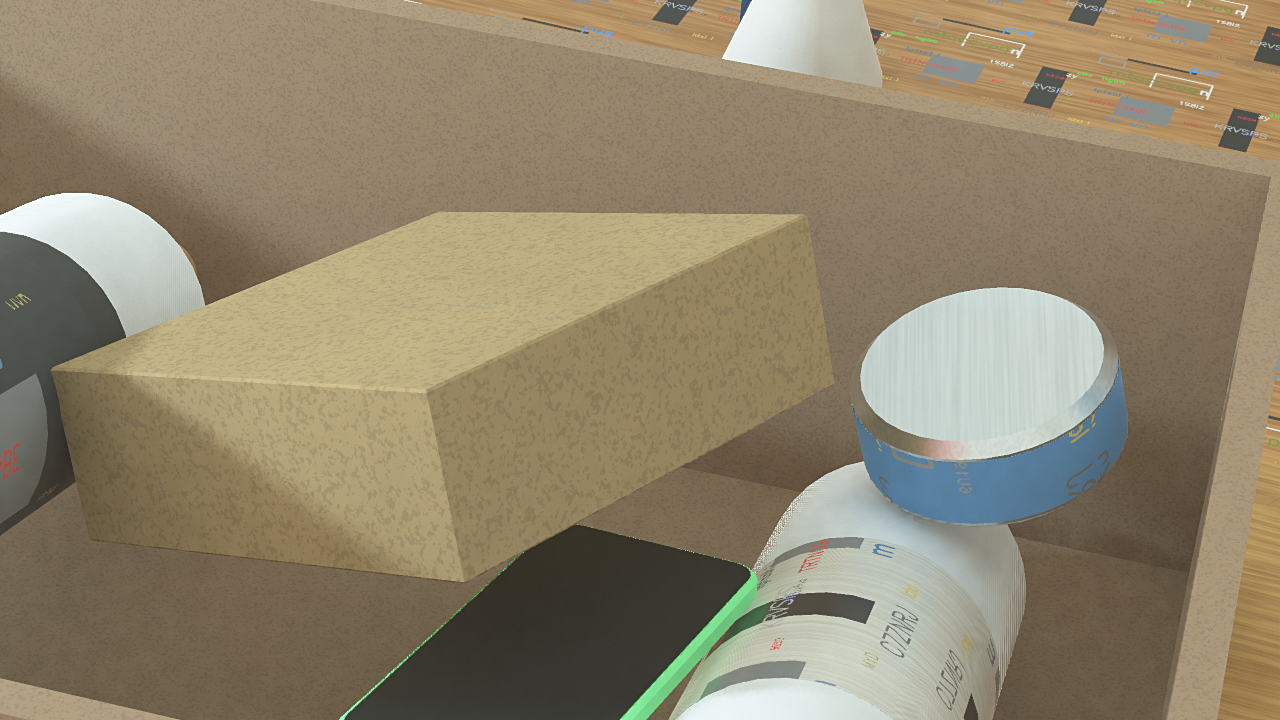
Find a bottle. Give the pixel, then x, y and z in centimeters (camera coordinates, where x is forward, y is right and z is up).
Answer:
(866, 616), at (88.0, 6.5, -7.4)

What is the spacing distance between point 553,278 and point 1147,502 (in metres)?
0.295

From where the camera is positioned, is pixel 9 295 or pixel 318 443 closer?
pixel 318 443

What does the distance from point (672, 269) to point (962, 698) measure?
15.0cm

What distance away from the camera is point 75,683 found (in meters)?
1.023

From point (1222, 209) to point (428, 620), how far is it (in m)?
0.306

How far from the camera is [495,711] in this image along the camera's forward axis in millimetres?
831

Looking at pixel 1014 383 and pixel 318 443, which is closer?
pixel 318 443

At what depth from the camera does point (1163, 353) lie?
106.8 cm

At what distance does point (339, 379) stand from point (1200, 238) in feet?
1.129

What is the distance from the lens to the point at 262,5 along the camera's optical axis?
3.572 ft

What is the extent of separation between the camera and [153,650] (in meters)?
1.040

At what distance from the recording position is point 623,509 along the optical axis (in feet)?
3.687

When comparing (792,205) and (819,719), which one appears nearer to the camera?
(819,719)

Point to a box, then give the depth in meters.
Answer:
(446, 388), 0.814 meters

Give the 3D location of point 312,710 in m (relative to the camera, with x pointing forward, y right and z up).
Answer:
(1.019, -0.109, -0.117)

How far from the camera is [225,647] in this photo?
1043 millimetres

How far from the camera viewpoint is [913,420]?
946mm

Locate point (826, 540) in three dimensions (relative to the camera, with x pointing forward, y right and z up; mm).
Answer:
(940, 57, -55)
